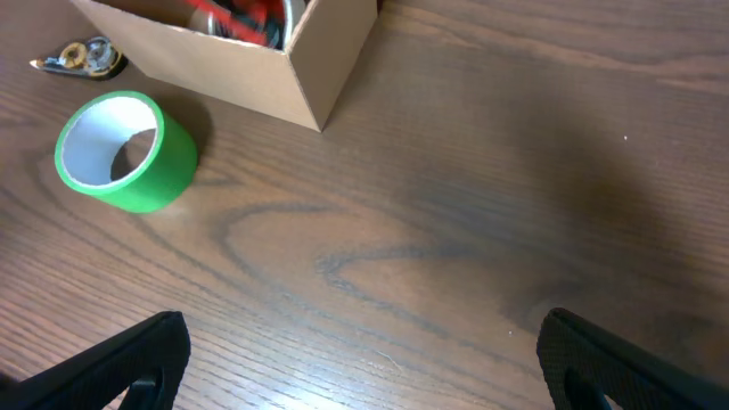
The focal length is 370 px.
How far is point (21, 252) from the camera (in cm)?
31.4
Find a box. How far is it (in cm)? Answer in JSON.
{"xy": [285, 83], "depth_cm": 25.7}
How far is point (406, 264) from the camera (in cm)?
27.6
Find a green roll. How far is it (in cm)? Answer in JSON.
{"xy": [120, 114], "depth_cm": 30.9}
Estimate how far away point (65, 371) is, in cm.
6.2
